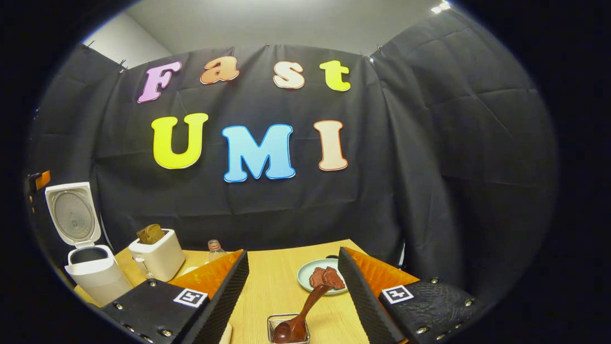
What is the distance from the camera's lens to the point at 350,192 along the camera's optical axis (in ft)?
3.307

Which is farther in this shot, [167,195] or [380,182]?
[380,182]

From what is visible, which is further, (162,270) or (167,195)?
(167,195)

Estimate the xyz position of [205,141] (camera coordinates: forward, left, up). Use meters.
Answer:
(0.827, 0.521, 0.189)

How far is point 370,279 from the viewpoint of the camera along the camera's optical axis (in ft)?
0.281

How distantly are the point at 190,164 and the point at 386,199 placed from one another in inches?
42.82

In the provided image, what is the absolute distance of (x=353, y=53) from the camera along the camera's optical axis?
114.1cm

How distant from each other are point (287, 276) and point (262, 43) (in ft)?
4.987

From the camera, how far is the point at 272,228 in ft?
2.993

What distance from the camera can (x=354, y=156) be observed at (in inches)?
40.79

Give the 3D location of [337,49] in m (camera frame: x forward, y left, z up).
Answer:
(1.192, -0.305, 1.201)

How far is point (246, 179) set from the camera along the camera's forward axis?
2.924ft

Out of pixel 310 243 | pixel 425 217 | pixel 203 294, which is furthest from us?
pixel 310 243

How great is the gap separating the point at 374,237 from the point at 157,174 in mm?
1278

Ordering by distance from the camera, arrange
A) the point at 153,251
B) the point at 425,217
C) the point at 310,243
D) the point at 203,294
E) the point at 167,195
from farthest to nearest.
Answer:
the point at 310,243, the point at 167,195, the point at 425,217, the point at 153,251, the point at 203,294

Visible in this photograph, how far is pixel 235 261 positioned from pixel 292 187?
838 millimetres

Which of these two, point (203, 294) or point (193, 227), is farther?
point (193, 227)

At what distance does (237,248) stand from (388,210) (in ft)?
2.880

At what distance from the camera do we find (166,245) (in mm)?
441

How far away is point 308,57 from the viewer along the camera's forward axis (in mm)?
1029

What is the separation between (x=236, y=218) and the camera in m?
0.866

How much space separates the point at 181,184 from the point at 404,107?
129.9 cm

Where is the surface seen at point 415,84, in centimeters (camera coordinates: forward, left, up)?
(72.5, -60.4, 53.4)
